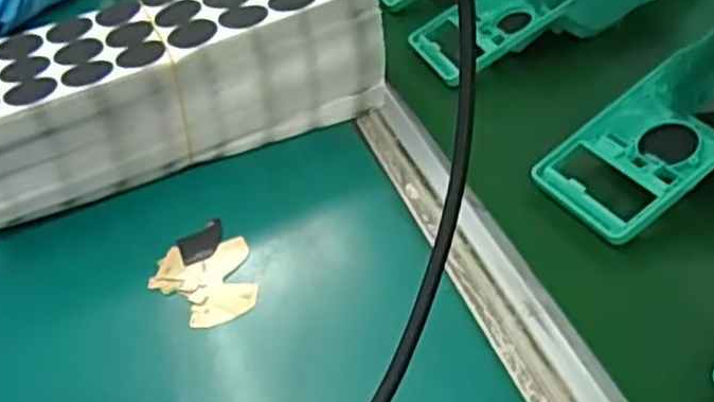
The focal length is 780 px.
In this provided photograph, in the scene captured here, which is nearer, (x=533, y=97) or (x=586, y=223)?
(x=586, y=223)

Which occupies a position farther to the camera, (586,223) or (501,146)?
(501,146)

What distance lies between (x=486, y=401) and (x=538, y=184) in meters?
0.17

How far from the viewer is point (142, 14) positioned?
571mm

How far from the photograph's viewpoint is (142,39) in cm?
54.8

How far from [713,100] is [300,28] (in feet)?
0.97

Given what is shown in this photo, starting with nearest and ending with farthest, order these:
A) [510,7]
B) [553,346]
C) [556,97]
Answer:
1. [553,346]
2. [556,97]
3. [510,7]

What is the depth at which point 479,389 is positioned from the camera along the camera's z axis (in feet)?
1.33

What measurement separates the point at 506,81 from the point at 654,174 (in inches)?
6.78

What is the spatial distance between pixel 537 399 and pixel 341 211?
0.634 ft

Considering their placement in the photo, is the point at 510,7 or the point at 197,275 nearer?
the point at 197,275

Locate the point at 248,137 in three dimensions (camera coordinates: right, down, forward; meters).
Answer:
(-0.080, -0.047, 0.577)

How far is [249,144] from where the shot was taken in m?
0.58

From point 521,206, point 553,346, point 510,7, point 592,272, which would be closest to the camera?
point 553,346

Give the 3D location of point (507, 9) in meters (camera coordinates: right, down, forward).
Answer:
(0.128, -0.163, 0.670)

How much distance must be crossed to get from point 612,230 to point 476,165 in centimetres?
13.7

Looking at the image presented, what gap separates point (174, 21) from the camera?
0.56 metres

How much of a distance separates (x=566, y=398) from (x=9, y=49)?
445 millimetres

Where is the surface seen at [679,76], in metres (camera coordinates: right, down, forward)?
(0.218, -0.084, 0.537)

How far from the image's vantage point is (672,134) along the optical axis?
0.51 meters

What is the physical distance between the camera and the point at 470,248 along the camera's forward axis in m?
0.48

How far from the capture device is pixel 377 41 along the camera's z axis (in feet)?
1.90

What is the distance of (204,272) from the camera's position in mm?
491
